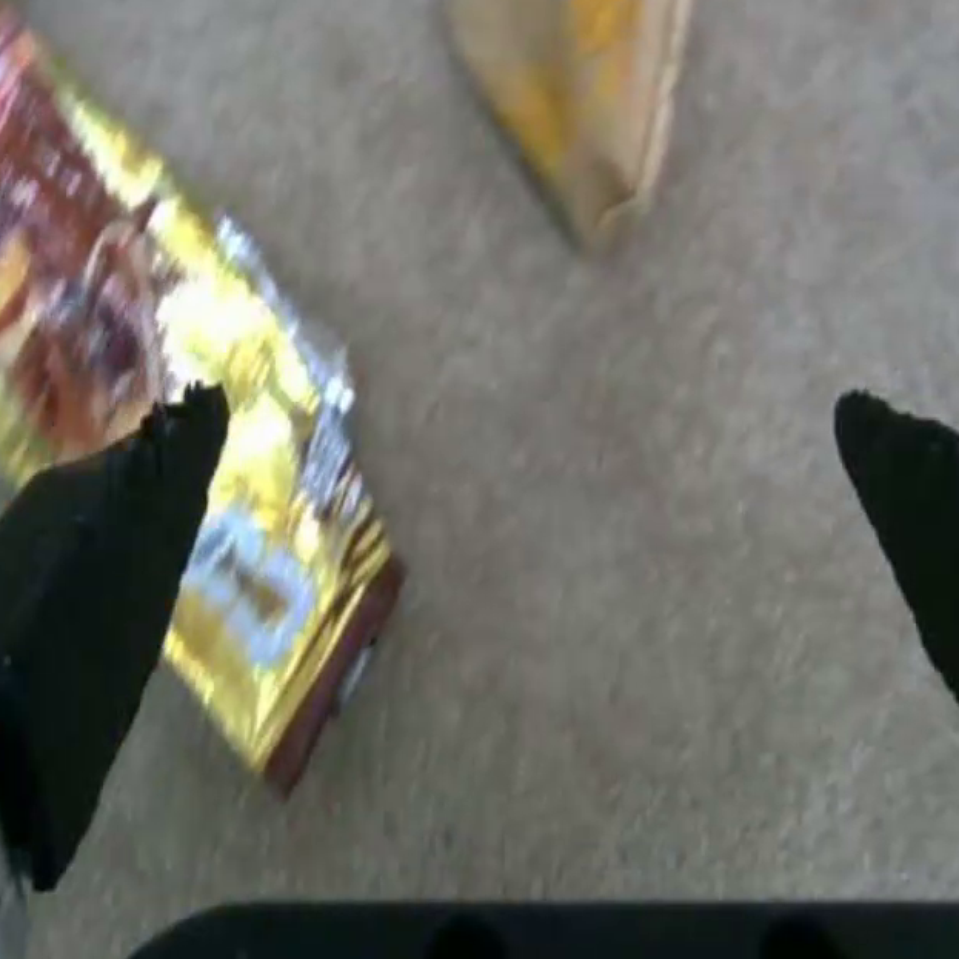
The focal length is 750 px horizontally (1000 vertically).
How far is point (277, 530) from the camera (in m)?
0.17
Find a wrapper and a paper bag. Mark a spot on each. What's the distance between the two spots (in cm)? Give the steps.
Wrapper: pixel (28, 228), depth ≈ 18.1 cm
Paper bag: pixel (582, 30), depth ≈ 19.1 cm
Gap across the image ≈ 14.2 cm
Depth gap = 19.1 − 18.1 = 1.0 cm
Distance = √(gap across the image² + depth gap²) = √(14.2² + 1.0²) = 14.2 cm
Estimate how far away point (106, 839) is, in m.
0.17
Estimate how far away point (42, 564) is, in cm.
7.9
